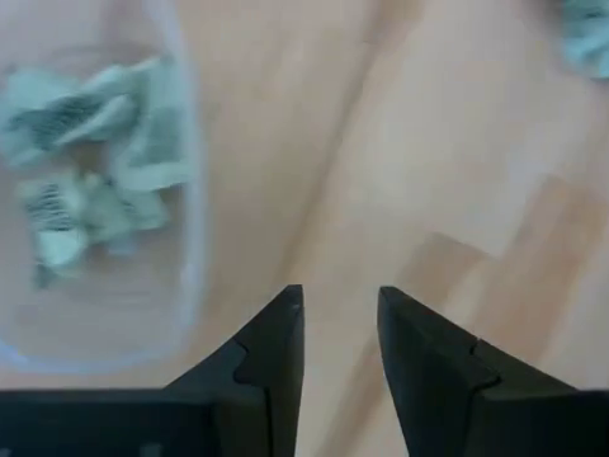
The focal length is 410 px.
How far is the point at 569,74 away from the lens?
0.643ft

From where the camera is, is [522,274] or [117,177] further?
[522,274]

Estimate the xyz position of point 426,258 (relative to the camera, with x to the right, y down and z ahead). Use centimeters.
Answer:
(6.0, 1.5, 20.2)

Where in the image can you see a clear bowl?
[62,216]

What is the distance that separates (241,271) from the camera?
0.198 meters

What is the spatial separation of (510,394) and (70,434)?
53 millimetres

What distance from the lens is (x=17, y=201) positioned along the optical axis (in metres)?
0.187

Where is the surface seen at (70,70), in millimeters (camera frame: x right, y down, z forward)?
(-105, -71, 183)

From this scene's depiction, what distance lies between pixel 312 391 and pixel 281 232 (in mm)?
83

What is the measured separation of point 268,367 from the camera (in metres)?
0.064

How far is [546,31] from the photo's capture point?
0.634 ft

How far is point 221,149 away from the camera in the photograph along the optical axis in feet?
0.627

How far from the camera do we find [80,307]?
7.54 inches

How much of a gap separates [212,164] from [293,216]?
0.147ft

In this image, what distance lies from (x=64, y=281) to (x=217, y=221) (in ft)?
0.252

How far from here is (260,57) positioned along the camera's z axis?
187mm

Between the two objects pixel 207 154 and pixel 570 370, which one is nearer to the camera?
pixel 207 154

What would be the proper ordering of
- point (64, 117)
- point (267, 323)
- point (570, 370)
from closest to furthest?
point (267, 323), point (64, 117), point (570, 370)
